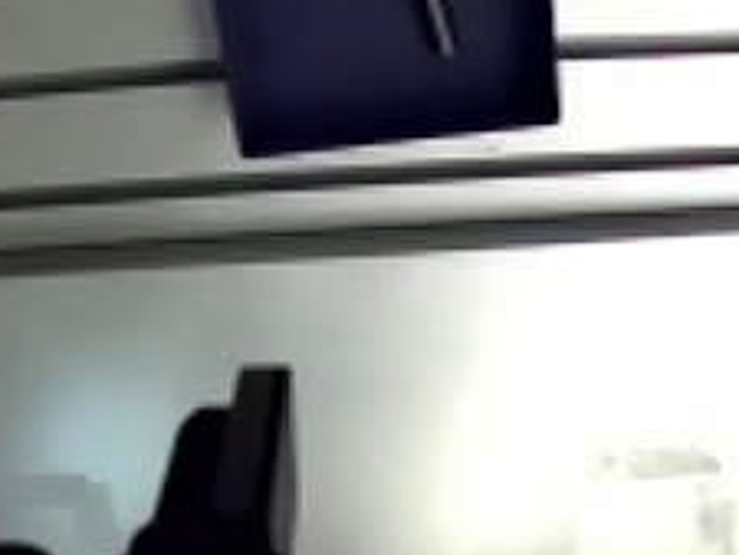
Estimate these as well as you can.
Q1. Depth of point (x=445, y=119) from the viewer? (Unit: inches)
A1. 19.6

Q2. Which one is more in the foreground, point (x=504, y=67) or point (x=126, y=494)?
A2. point (x=504, y=67)

Q3. Which is further off, point (x=270, y=474) or point (x=415, y=221)?
A3. point (x=415, y=221)

Q4. How far off is point (x=445, y=119) from point (x=497, y=444)? (Unit: inches)
A4. 6.2

